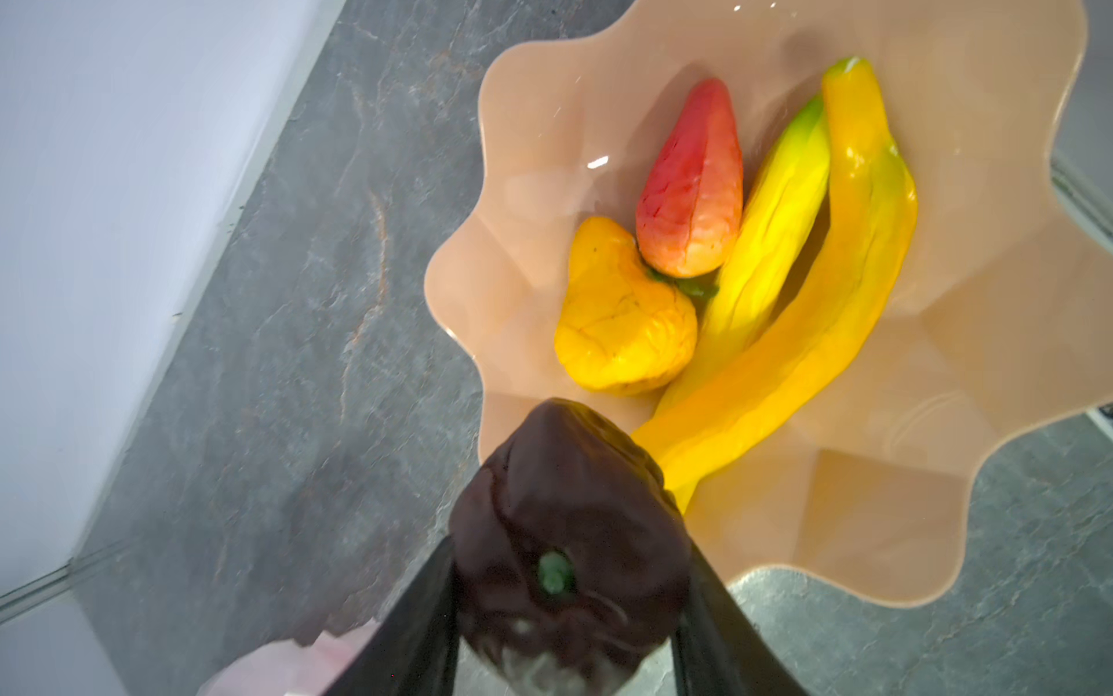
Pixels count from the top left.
**What's the red strawberry at (694, 181)'s width?**
4 cm

**Say which is more distant from the camera: the dark fruit at (560, 500) or the red strawberry at (694, 181).**
The red strawberry

**What depth does the camera see the peach-coloured plate at (902, 543) at?**
15 cm

**How far from the camera would you say the banana at (856, 253) is?**
15 cm

